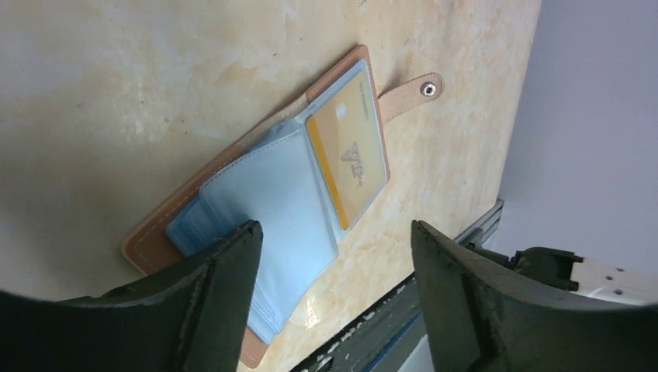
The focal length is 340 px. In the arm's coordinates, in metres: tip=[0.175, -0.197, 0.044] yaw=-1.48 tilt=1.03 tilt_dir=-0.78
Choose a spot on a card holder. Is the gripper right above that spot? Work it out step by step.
Card holder: at (149, 251)
Where the gripper would land: (292, 216)
Error right in the image ≈ -0.065 m
Error up in the image ≈ 0.004 m
Image right, in the arm's axes = (cos(yaw), sin(yaw)) = (cos(-1.48), sin(-1.48)) = (0.091, -0.996)
Image up, in the arm's axes = (-sin(yaw), cos(yaw)) = (0.996, 0.091)
Move = error right × image right + error up × image up = -0.065 × (0.091, -0.996) + 0.004 × (0.996, 0.091) = (-0.002, 0.065) m
Target = tip + move = (0.175, -0.197) + (-0.002, 0.065) = (0.173, -0.132) m
Distance to move = √((-0.002)² + 0.065²) = 0.065 m
Lined up (within 0.02 m)? 0.065 ≥ 0.02, so no
